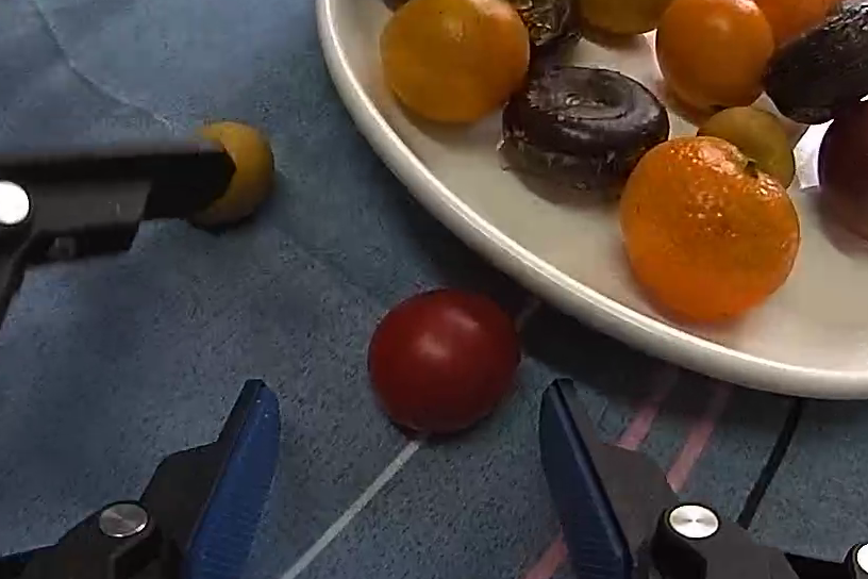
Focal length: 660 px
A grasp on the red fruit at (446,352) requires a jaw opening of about 3 cm.
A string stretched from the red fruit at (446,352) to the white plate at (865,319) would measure 12 cm.
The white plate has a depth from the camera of 14 cm.
